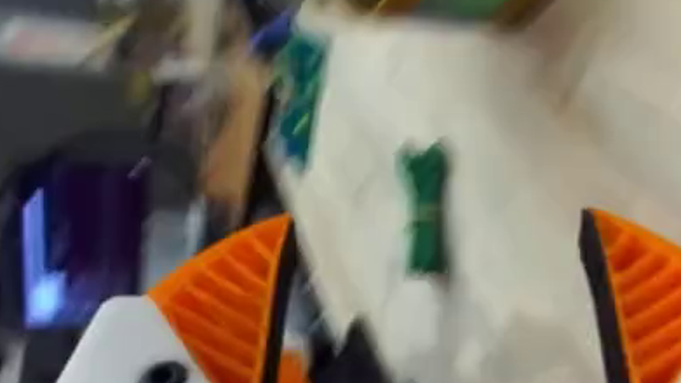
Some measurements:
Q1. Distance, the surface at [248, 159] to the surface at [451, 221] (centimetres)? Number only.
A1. 123.4

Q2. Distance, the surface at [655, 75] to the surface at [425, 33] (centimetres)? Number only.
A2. 25.9

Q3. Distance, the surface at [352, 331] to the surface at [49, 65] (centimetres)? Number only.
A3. 319.2

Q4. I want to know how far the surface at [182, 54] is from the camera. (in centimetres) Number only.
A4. 312.9

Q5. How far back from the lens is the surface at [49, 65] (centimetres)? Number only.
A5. 337.2

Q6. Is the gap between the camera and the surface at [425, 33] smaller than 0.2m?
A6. no

